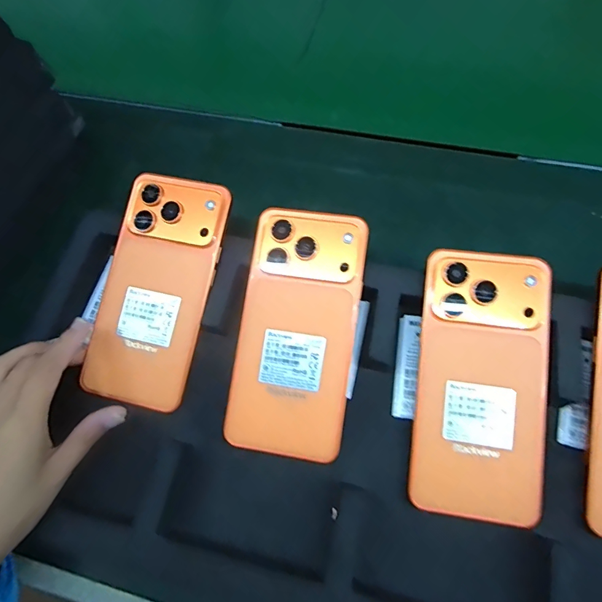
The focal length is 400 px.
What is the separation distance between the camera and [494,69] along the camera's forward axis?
0.651m

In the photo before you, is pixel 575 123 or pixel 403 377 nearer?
pixel 403 377

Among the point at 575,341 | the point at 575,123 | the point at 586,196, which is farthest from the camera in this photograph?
the point at 575,123

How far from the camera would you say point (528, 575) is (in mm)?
218

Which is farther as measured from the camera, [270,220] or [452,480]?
[270,220]

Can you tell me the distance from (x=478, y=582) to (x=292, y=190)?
298mm

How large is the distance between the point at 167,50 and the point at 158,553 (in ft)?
3.017

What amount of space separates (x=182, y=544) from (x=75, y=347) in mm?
135

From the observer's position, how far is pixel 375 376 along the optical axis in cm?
27.6

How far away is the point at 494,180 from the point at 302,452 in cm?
27.1

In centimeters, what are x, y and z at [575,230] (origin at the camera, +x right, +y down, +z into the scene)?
(21.3, -5.5, 30.8)

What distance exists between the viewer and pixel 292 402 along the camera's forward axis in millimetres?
260

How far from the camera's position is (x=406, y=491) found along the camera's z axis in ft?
0.802

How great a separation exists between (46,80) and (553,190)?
1.338 ft

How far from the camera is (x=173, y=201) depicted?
28.7 centimetres

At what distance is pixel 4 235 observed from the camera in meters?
0.296

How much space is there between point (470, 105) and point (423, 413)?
63.5 cm

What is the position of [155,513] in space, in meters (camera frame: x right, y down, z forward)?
(-0.087, 0.127, 0.238)

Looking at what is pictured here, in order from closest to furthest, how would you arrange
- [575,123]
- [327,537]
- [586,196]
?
[327,537], [586,196], [575,123]

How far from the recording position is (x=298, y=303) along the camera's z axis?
267 mm

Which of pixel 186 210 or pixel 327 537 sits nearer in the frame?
pixel 327 537

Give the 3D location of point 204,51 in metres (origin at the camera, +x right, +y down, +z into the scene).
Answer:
(-0.199, -0.513, 0.817)

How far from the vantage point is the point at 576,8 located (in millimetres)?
578
